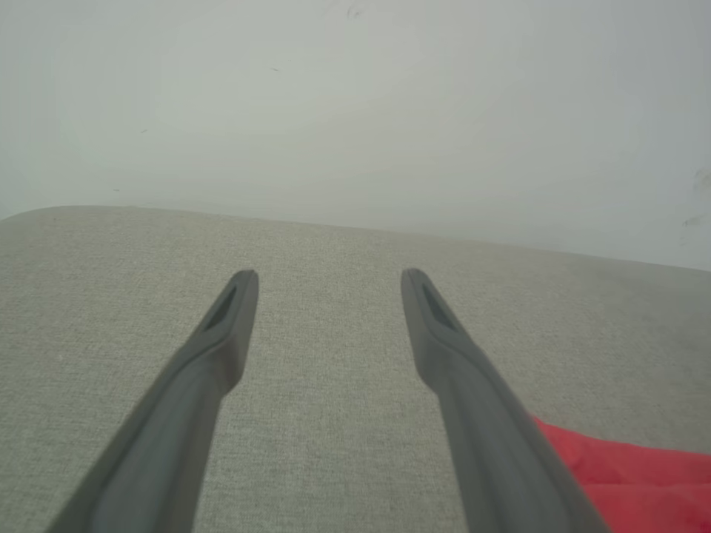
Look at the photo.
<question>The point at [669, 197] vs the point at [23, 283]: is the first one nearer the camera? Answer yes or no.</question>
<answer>no</answer>
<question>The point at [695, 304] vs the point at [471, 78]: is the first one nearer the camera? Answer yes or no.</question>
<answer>yes</answer>
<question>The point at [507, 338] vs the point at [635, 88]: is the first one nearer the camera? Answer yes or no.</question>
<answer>yes</answer>
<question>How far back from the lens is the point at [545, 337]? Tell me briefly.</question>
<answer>About 32.7 cm.</answer>
